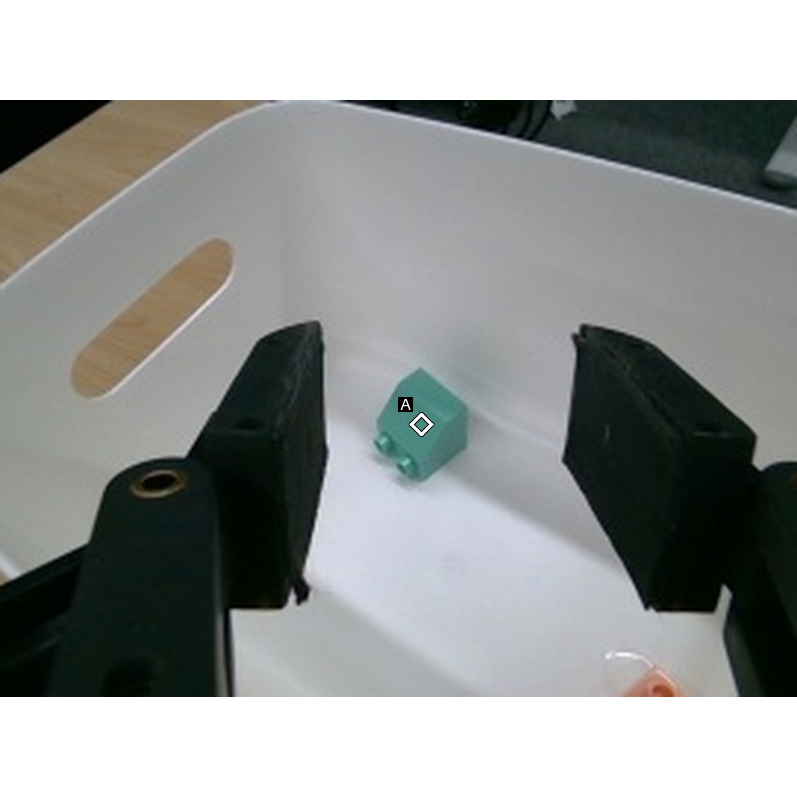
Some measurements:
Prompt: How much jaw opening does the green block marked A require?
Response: 42mm

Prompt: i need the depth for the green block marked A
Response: 284mm

